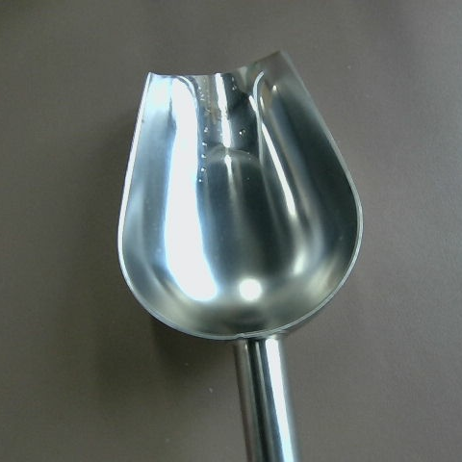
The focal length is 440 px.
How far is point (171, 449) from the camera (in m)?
0.192
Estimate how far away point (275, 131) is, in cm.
20.1
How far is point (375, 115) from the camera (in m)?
0.226
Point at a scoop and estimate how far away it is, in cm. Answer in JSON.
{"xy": [258, 149], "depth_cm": 20.2}
